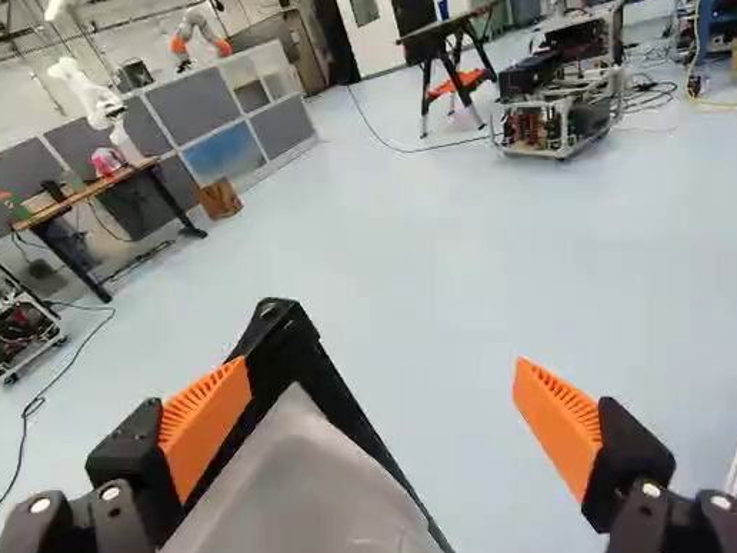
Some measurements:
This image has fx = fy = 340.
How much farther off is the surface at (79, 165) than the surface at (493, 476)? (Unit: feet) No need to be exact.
7

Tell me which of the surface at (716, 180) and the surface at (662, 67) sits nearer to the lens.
surface at (716, 180)

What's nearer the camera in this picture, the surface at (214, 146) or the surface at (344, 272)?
surface at (344, 272)

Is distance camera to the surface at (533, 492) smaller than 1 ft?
no

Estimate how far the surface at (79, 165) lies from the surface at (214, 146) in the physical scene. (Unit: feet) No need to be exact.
4

